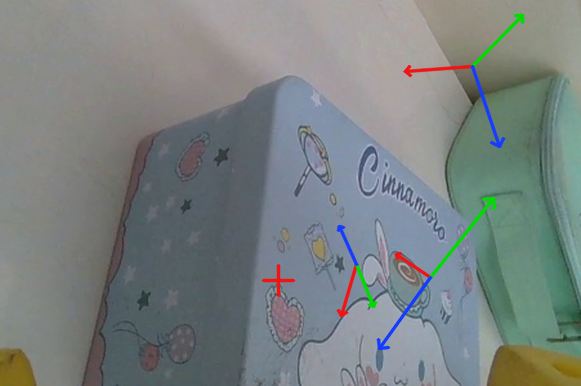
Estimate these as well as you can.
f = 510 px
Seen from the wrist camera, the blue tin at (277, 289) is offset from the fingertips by 5 millimetres right.
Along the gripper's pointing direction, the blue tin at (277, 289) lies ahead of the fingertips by 47 millimetres.
